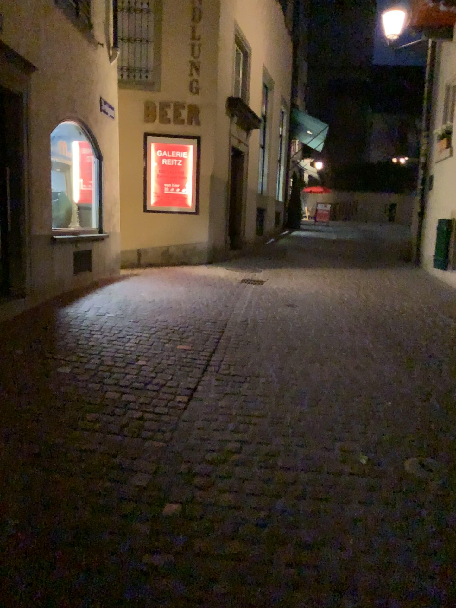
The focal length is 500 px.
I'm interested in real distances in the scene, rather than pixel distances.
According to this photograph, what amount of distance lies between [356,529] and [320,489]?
30cm

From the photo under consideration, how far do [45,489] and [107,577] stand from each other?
564 millimetres

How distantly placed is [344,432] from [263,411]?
52cm

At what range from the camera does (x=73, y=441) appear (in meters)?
2.54

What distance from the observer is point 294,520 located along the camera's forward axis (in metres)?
2.05

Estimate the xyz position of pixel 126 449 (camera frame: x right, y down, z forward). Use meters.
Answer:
(-0.52, 0.78, 2.56)

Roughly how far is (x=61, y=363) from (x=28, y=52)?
301 cm

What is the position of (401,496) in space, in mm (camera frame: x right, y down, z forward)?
(771, 881, 2215)

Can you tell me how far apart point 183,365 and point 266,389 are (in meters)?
0.71

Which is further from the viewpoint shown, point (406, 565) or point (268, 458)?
point (268, 458)

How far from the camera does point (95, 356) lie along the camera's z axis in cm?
384

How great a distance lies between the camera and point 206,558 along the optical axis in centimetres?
182

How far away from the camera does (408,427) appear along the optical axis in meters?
2.88

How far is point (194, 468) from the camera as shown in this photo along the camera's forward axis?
243 cm

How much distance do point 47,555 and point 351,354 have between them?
3.04 m

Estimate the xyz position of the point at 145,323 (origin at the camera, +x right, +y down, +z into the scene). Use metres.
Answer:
(-0.80, 0.25, 4.88)

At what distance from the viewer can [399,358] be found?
4.16 m

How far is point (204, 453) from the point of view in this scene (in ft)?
8.41

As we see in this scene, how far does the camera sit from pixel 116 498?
2.16m
